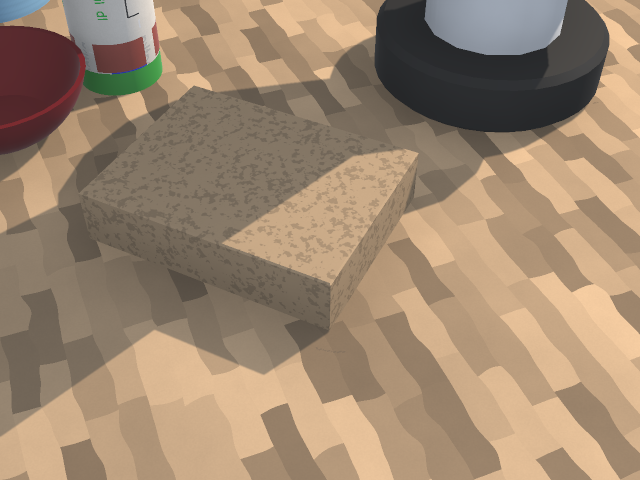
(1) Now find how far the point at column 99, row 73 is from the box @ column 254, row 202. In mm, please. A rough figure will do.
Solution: 165 millimetres.
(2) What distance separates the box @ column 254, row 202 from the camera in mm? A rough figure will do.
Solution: 393 millimetres.
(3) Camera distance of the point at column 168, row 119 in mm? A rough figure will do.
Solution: 439 millimetres.
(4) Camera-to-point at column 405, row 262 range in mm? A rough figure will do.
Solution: 409 millimetres.
